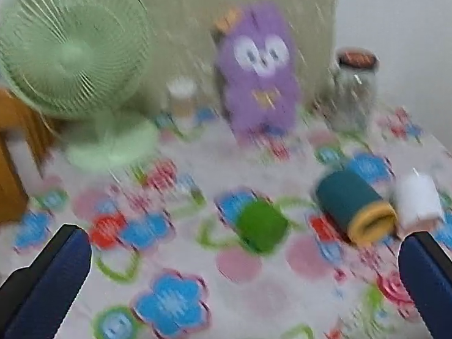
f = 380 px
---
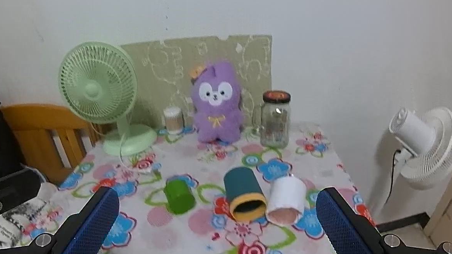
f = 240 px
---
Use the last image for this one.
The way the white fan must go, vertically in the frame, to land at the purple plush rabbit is up.
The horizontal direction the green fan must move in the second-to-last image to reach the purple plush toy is right.
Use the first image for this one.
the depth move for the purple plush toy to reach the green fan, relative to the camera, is closer
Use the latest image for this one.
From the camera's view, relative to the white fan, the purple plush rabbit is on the left.
